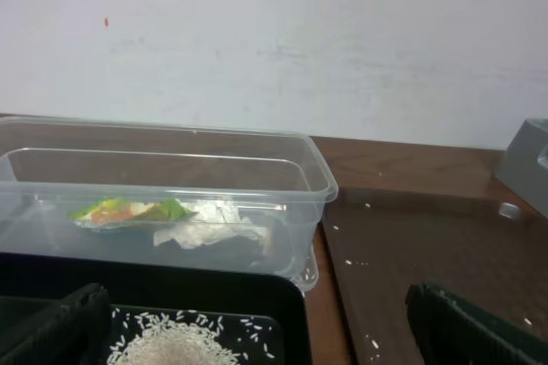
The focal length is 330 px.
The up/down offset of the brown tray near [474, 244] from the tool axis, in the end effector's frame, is 16.7 cm down.
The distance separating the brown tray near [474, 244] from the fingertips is 39.7 cm.
